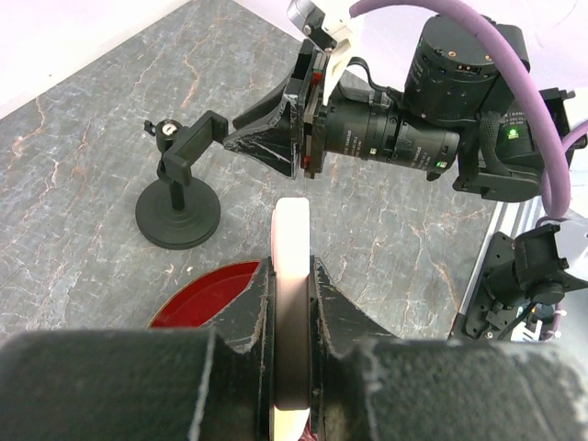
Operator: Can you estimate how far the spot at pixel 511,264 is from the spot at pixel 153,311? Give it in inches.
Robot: 19.2 in
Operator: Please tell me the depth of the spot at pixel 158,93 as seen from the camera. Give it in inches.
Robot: 23.1 in
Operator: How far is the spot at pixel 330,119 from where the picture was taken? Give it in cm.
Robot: 28.7 cm
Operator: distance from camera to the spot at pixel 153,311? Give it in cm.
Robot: 44.0 cm
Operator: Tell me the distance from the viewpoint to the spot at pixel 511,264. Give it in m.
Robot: 0.509 m
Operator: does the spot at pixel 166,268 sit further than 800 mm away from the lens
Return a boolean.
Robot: False
